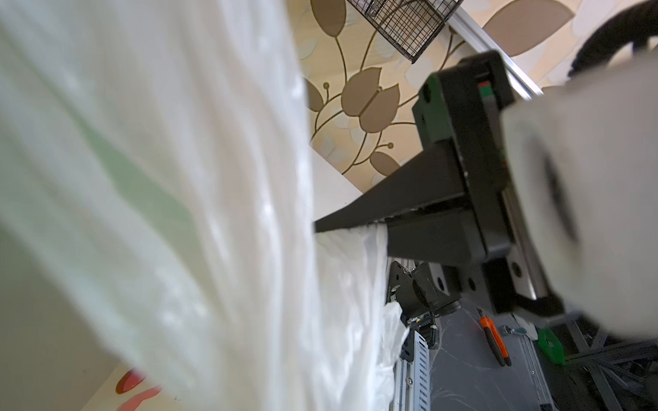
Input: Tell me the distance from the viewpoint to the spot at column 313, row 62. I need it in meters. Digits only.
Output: 0.64
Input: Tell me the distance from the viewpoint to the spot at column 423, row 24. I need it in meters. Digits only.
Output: 0.49
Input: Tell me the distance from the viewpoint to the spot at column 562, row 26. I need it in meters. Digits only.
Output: 0.48
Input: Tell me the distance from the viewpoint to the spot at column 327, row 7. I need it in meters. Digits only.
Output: 0.57
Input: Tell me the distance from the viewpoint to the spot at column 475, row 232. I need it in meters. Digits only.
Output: 0.11
